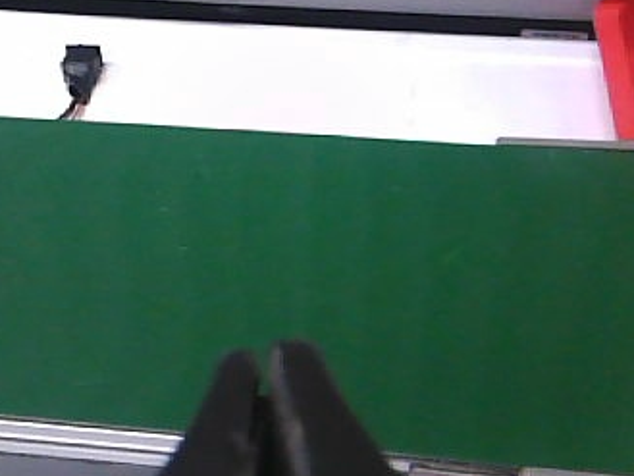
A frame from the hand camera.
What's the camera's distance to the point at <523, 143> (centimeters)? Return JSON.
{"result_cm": 40.3}
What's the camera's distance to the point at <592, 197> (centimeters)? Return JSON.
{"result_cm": 38.3}
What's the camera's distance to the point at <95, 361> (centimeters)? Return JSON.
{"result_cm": 33.1}
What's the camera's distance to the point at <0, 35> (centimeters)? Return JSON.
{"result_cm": 57.4}
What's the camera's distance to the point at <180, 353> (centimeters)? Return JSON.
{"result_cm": 33.4}
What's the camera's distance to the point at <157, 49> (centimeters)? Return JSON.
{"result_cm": 56.3}
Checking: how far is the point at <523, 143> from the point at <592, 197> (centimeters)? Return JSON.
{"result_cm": 3.8}
